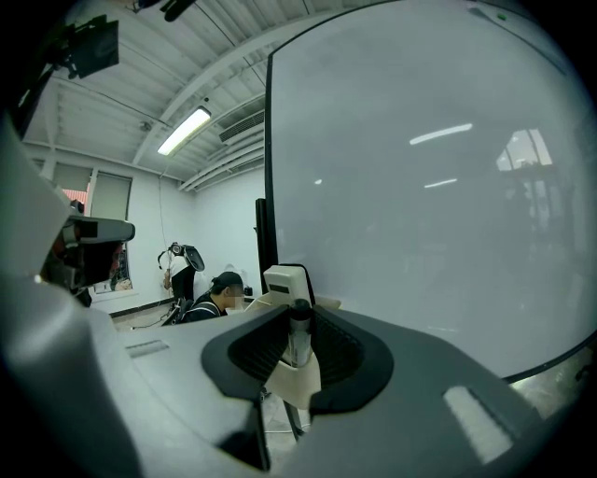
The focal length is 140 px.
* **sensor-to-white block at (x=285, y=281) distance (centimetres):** 16.0
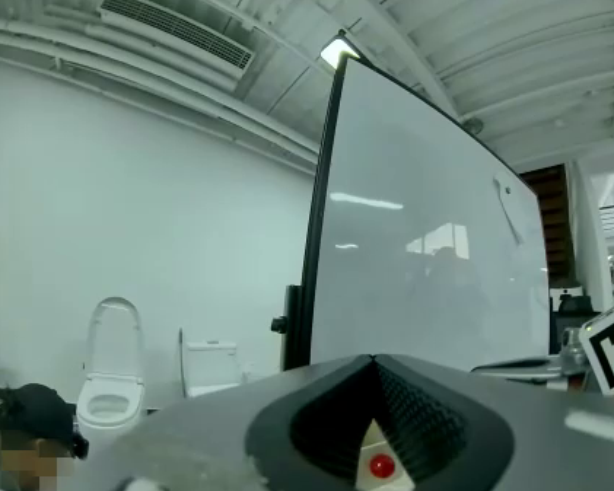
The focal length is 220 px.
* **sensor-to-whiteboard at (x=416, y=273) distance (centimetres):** 39.7
